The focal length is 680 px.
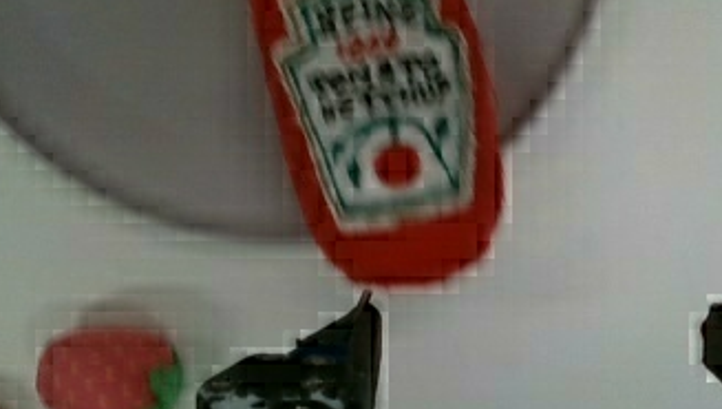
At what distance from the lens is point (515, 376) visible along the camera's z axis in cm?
24.5

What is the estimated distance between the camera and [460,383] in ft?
0.809

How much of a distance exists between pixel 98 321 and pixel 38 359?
1.07 inches

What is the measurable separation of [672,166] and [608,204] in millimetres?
28

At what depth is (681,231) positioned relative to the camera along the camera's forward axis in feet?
0.802

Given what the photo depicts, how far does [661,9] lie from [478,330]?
141mm

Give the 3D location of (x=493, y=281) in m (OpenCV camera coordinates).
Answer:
(0.049, 0.029, 0.252)

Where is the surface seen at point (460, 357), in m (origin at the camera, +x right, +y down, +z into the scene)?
(0.036, 0.056, 0.248)

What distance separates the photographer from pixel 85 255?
0.897 feet

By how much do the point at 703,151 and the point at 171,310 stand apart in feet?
0.690

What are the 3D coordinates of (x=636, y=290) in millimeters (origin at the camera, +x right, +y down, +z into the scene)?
(101, 32, 244)

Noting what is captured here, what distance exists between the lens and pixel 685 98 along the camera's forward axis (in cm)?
25.1

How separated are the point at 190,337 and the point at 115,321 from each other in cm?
3.0

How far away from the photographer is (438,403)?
247 millimetres

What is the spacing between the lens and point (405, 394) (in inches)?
9.81

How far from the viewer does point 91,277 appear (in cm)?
27.3

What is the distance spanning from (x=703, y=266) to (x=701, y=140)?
1.86 inches

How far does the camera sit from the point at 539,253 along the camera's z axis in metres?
0.250
